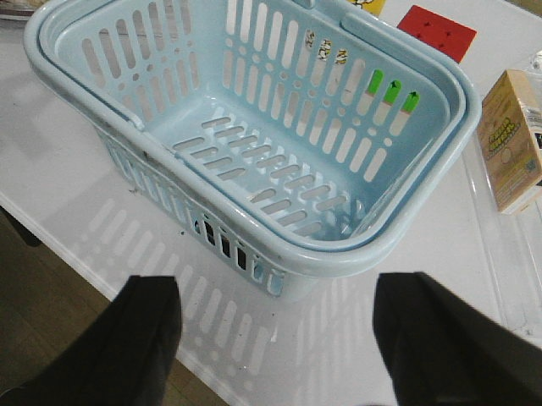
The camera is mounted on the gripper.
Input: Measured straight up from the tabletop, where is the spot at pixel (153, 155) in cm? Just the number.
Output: 18.5
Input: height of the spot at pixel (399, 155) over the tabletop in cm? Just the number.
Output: 9.3
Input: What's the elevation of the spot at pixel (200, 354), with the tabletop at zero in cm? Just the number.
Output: 0.0
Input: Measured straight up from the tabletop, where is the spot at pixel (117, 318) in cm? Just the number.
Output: 30.8
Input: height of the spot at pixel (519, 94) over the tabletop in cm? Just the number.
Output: 8.6
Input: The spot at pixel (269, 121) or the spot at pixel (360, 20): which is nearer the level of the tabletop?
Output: spot at pixel (269, 121)
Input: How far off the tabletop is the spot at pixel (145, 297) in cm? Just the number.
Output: 30.3
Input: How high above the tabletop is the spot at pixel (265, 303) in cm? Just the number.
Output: 0.0
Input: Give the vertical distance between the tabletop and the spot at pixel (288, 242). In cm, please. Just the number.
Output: 18.4
